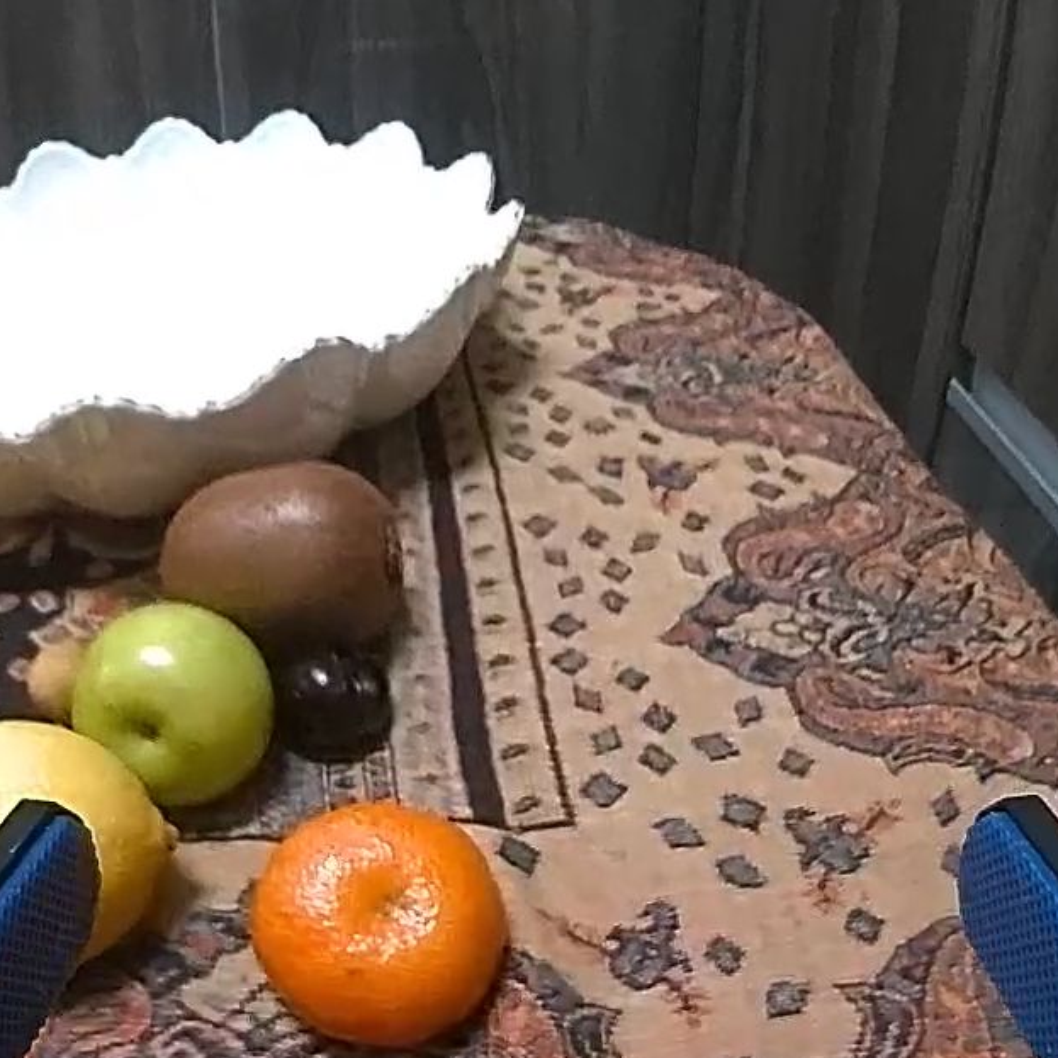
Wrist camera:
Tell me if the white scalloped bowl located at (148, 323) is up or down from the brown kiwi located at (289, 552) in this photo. up
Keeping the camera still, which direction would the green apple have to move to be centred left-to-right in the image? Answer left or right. right
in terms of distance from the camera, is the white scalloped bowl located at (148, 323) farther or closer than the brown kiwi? farther
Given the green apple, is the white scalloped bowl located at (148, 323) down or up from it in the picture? up
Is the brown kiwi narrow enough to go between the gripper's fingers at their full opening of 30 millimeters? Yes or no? no
